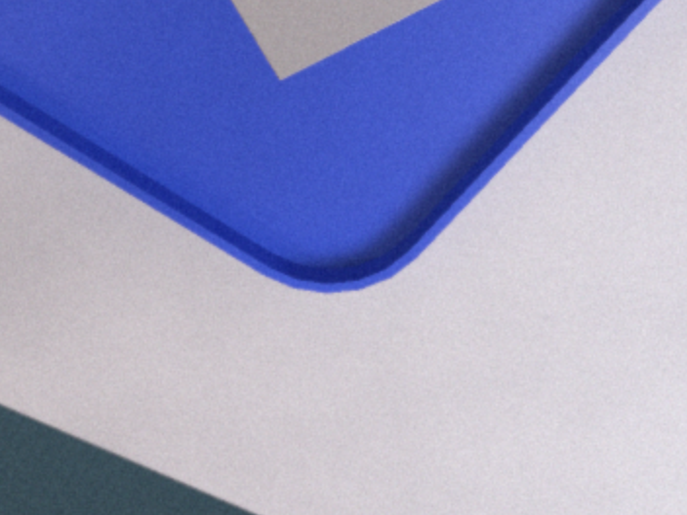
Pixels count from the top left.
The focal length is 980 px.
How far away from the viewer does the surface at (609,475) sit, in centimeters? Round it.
42 centimeters
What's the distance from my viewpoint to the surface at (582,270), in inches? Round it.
14 inches
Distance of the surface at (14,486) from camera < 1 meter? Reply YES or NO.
NO
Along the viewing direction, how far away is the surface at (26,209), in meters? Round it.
0.35 meters
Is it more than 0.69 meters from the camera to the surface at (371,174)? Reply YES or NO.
NO
